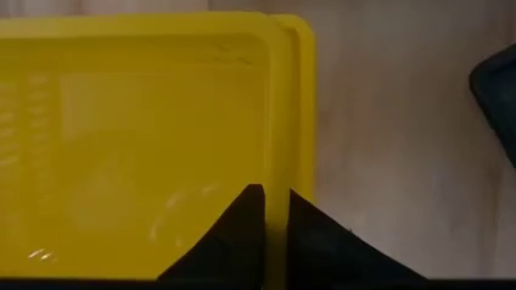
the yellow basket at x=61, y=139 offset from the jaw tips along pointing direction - 7.9 cm
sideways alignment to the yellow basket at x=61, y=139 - Left by 9.4 cm
